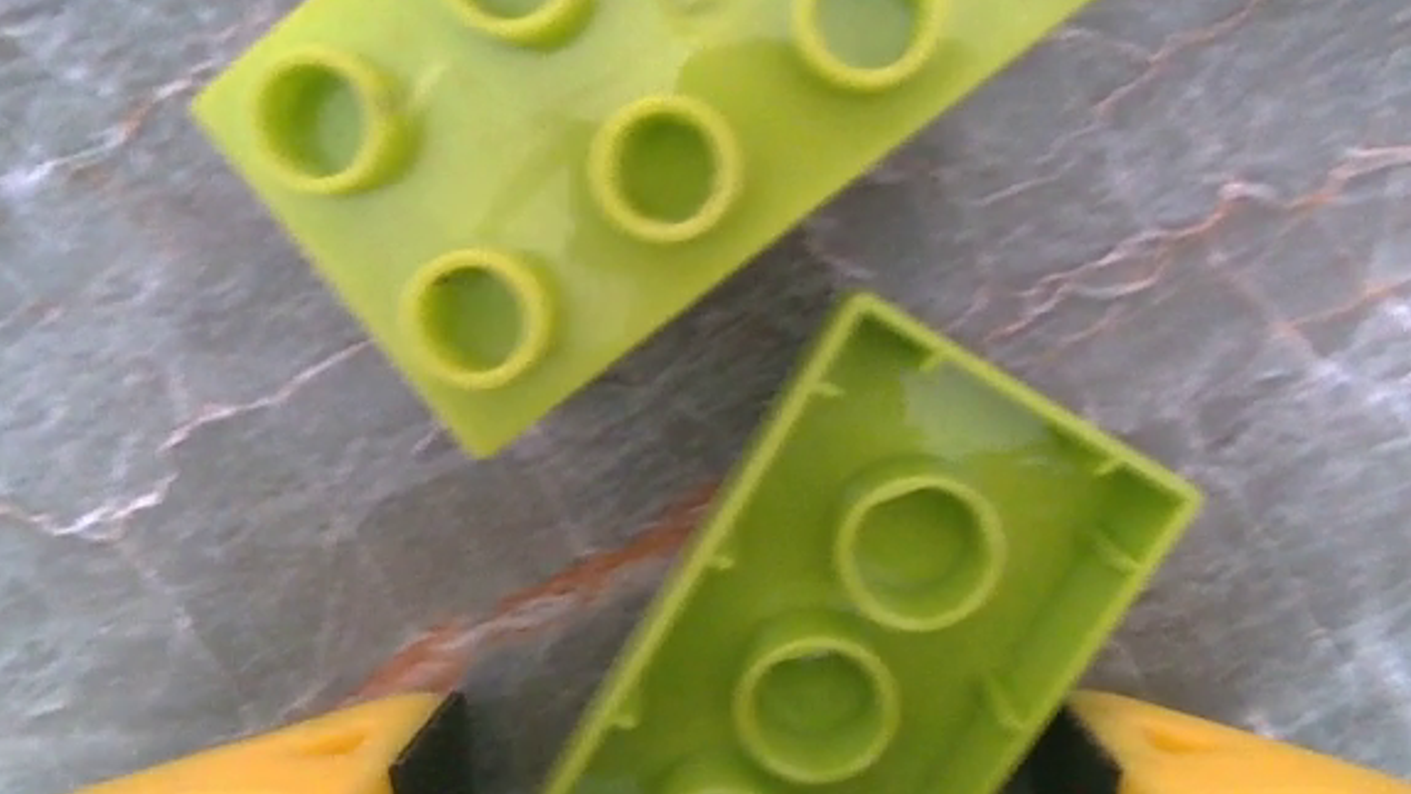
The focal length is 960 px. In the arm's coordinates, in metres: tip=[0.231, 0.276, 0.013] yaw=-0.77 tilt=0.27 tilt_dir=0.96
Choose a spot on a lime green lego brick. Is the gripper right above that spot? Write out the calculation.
Lime green lego brick: at (925, 546)
Spot straight below the gripper: (756, 734)
Error right in the image ≈ 0.015 m
Error up in the image ≈ 0.022 m
Image right, in the arm's axes = (cos(yaw), sin(yaw)) = (cos(-0.77), sin(-0.77)) = (0.718, -0.696)
Image up, in the arm's axes = (-sin(yaw), cos(yaw)) = (0.696, 0.718)
Move = error right * image right + error up * image up = 0.015 * (0.718, -0.696) + 0.022 * (0.696, 0.718) = (0.026, 0.005) m
Goal = tip + move = (0.231, 0.276) + (0.026, 0.005) = (0.257, 0.281) m
Distance to move = sqrt(0.026^2 + 0.005^2) = 0.026 m
Lined up (within 0.02 m)? 0.026 >= 0.02, so no
